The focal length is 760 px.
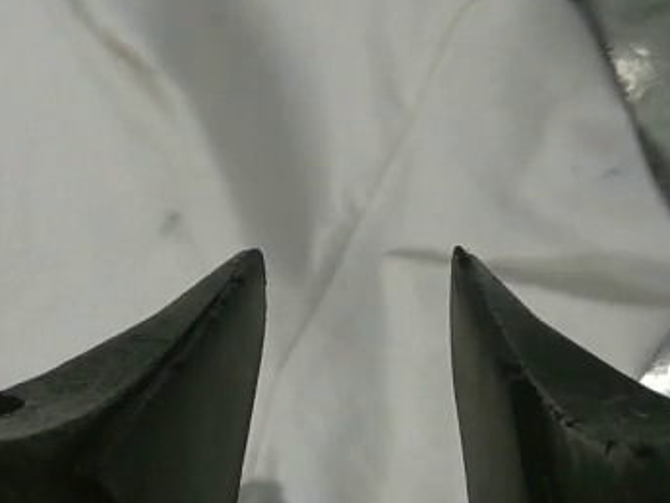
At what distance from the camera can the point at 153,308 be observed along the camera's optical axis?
0.341 meters

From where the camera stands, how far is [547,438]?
0.067m

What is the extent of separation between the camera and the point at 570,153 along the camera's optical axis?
208mm

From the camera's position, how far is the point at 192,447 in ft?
0.327

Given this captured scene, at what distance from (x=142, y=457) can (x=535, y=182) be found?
0.162 metres

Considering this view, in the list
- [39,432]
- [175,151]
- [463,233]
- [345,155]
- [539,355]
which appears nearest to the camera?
[39,432]

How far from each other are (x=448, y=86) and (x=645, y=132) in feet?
0.199

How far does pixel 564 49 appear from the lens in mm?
202

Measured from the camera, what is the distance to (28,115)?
36.7cm

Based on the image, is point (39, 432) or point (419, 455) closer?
point (39, 432)

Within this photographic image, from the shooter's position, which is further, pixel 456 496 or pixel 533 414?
pixel 456 496

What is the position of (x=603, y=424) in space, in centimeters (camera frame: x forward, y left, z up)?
(7.0, -2.5, -1.6)

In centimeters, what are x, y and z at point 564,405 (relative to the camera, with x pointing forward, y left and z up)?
(7.8, -2.3, -1.6)

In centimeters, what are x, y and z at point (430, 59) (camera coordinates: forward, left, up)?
(22.8, -2.9, 5.9)

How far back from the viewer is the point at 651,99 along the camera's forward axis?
191 mm

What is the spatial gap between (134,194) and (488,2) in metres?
0.182

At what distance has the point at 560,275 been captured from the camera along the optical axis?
0.219m

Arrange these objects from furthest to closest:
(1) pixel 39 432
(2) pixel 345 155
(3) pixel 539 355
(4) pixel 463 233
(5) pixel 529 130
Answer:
(2) pixel 345 155 > (4) pixel 463 233 > (5) pixel 529 130 > (3) pixel 539 355 > (1) pixel 39 432

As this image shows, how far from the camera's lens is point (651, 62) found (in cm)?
18.9

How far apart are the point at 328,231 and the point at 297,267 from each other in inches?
0.85

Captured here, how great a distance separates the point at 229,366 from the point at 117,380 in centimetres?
3.1

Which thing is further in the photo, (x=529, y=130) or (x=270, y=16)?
(x=270, y=16)

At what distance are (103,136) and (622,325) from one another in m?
0.231
